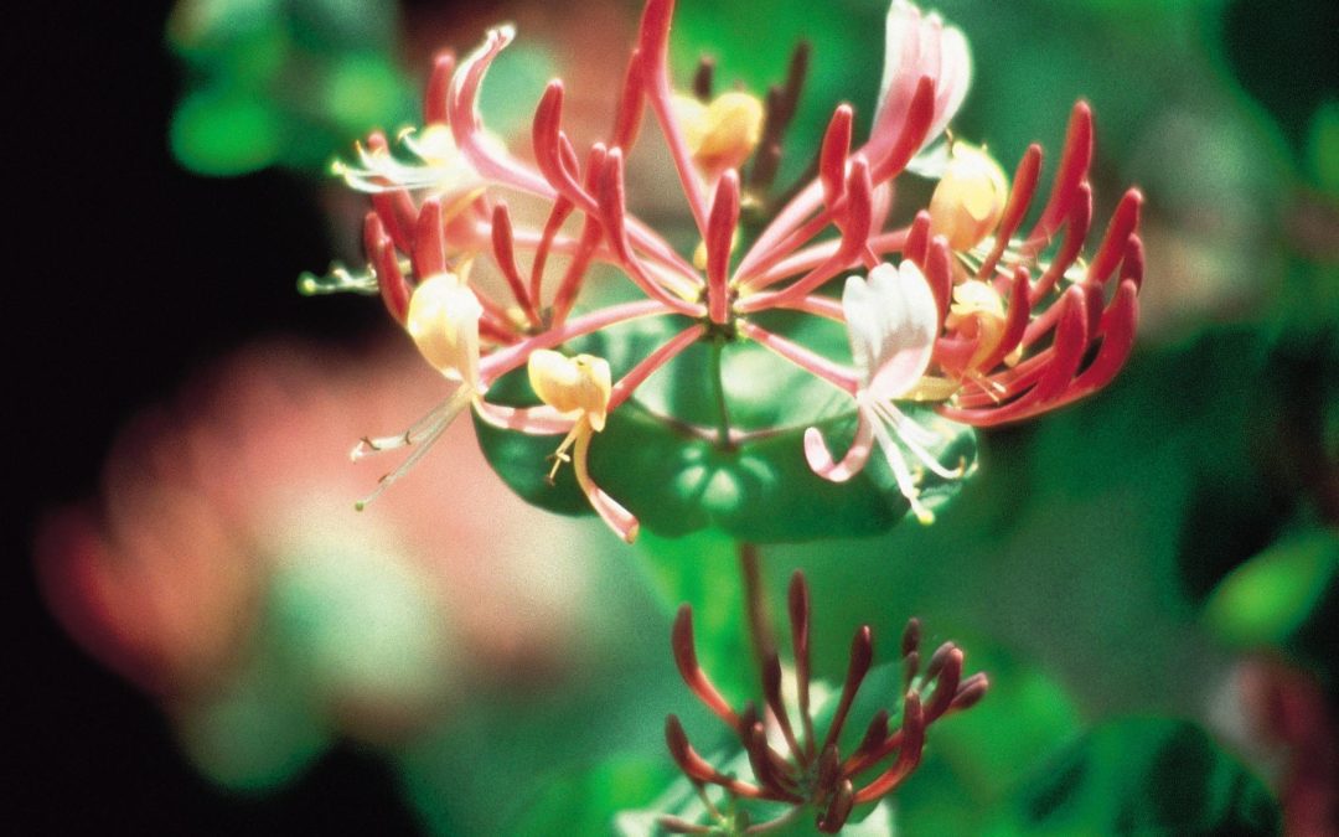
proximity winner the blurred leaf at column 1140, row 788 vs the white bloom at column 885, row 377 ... white bloom
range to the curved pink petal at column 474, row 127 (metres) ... 0.233
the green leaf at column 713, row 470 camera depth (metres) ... 0.242
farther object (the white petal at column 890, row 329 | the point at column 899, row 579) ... point at column 899, row 579
